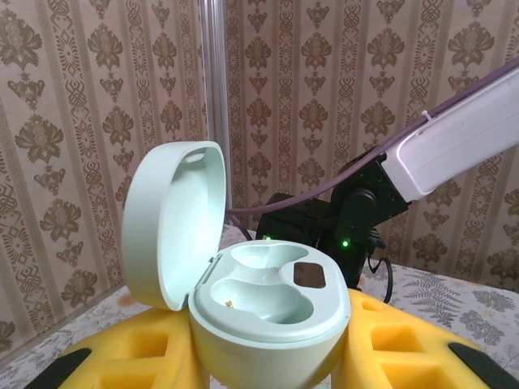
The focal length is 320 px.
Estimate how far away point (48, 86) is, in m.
0.475
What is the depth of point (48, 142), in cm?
48.7
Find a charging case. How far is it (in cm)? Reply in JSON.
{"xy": [268, 332], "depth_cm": 6.1}
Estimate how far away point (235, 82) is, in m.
0.783
